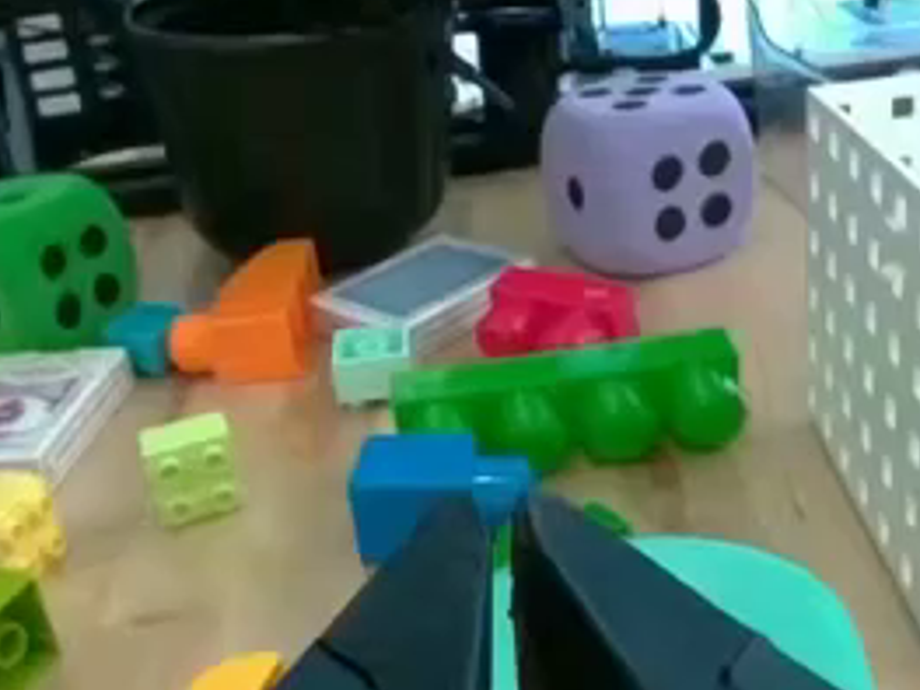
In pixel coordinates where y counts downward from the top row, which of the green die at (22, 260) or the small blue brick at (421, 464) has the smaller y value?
The green die
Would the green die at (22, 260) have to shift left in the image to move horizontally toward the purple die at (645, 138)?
No
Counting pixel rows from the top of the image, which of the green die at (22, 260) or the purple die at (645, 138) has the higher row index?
The green die
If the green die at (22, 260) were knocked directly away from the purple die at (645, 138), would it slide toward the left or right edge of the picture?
Left
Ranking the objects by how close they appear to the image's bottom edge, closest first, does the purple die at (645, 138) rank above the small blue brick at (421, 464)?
No
